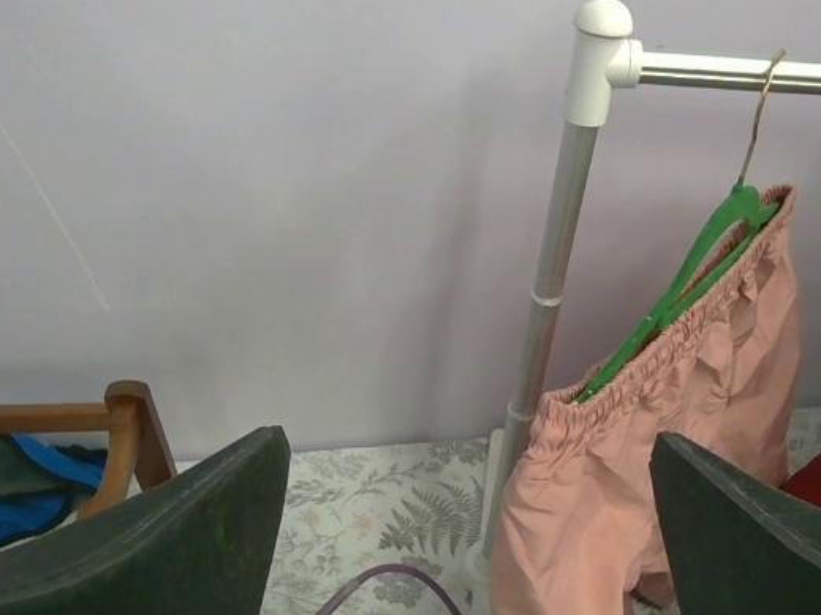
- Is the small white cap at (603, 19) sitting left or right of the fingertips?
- Right
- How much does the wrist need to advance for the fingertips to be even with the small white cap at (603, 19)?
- 0.28 metres
